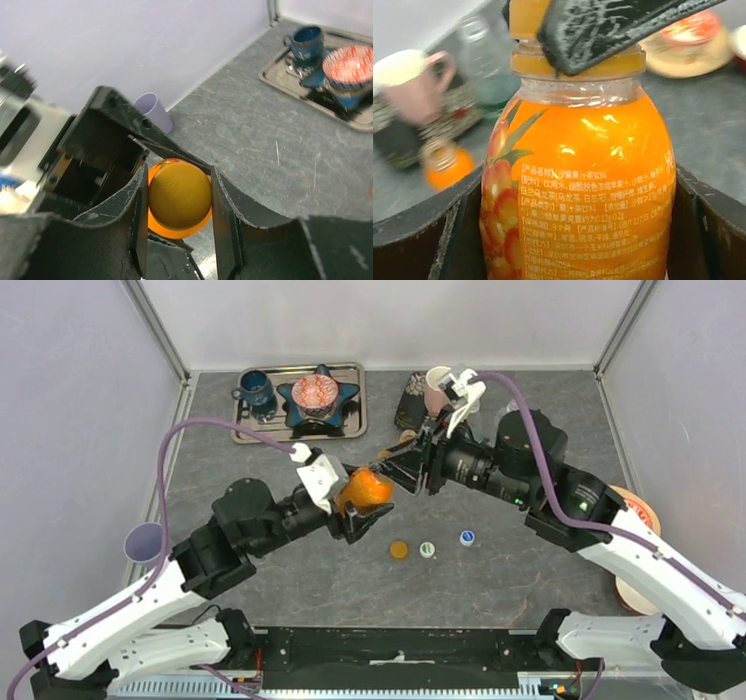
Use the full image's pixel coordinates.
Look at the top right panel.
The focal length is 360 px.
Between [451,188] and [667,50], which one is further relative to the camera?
[667,50]

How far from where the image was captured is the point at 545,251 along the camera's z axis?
9.5cm

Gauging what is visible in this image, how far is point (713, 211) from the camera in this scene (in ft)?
0.28

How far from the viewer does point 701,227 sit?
0.09 m

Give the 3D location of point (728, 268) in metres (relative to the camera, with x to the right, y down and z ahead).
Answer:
(0.036, 0.028, 0.075)

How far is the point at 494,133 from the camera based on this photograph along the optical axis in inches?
4.20

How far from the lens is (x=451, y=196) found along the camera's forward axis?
0.10m

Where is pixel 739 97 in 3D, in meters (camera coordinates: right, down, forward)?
(0.317, -0.075, 0.598)

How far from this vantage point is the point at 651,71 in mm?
661

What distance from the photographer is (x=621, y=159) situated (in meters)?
0.09

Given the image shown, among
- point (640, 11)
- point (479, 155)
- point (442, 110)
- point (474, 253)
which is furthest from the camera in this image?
point (442, 110)

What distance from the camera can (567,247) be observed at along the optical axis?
3.68 inches

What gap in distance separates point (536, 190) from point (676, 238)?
5.3 centimetres

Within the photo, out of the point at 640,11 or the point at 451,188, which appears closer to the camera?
the point at 640,11

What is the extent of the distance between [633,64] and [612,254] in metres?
0.05

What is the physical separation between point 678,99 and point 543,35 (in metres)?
0.58

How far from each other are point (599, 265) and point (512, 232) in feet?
0.08

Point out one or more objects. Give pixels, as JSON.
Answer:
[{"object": "clear bottle", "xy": [484, 65]}]
